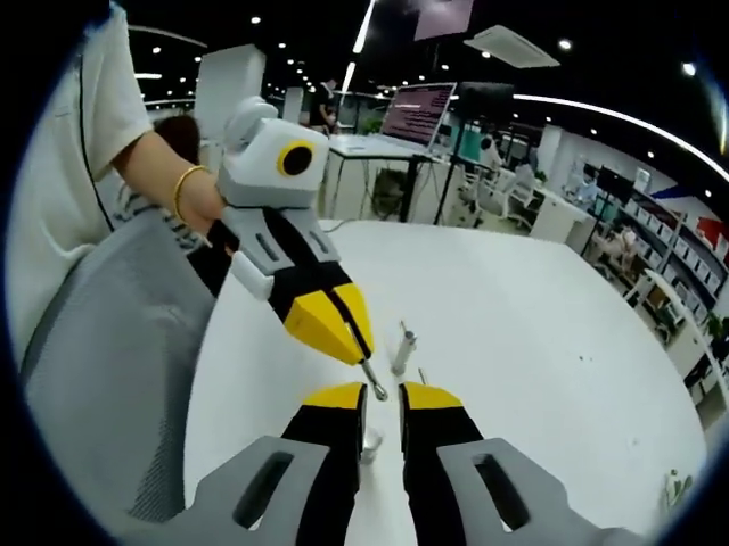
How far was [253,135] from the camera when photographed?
12.4 cm

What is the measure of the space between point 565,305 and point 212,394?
66.4 centimetres

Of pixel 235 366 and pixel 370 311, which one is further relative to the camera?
pixel 370 311

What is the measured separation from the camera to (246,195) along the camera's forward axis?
139 mm

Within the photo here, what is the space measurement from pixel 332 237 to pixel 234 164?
1.214ft

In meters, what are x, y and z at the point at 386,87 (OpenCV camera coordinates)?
(0.228, -4.379, 4.231)

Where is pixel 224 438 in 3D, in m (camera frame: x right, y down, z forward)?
(-0.146, 0.155, 0.158)

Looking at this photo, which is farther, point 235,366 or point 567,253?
point 567,253

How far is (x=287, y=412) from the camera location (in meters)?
0.201

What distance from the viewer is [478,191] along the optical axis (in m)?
2.103

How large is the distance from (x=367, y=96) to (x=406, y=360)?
5.935m

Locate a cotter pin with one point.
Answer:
(375,385)

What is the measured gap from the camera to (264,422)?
0.607ft

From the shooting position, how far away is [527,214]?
10.200 ft

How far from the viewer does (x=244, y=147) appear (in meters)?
0.126

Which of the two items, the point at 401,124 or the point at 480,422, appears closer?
the point at 480,422

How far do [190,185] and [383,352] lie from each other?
27.9 centimetres

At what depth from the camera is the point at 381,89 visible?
14.015ft
